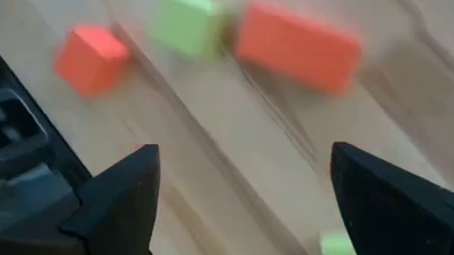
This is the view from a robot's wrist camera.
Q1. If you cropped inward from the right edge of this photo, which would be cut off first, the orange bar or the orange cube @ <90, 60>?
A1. The orange bar.

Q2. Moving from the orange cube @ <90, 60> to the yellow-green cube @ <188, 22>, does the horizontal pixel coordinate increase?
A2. Yes.

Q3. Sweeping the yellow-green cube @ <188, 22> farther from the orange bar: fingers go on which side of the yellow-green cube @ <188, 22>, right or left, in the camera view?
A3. Right.

